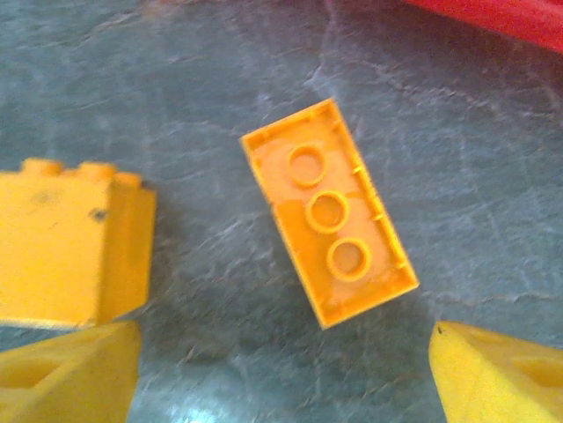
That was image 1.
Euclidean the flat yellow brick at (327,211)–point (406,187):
3 cm.
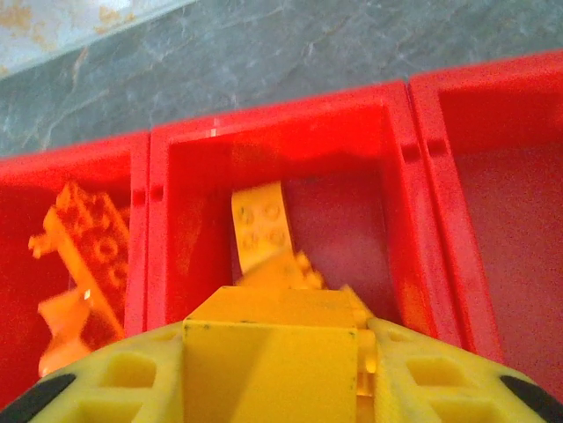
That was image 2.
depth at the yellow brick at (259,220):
20 cm.
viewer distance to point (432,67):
23 cm.
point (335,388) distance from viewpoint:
7 cm.
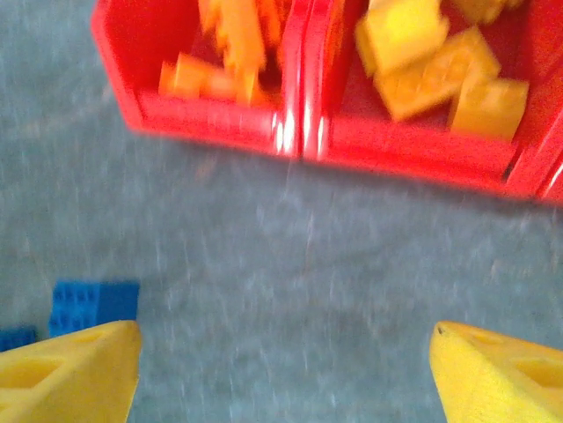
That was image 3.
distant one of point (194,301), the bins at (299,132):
Point (194,301).
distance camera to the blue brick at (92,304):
20 cm.
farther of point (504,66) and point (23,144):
Point (23,144).
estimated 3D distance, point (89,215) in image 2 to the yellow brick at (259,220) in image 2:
10 cm.
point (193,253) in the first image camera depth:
12 cm.
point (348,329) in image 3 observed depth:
20 cm.
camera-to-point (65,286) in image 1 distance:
9 cm.
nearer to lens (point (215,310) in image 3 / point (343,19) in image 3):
Point (343,19) in image 3.
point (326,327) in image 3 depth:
21 cm.
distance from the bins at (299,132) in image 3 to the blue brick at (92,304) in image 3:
16 cm.
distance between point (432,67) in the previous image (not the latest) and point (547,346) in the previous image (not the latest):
18 cm.
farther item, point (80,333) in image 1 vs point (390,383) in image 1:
Point (390,383) in image 1.
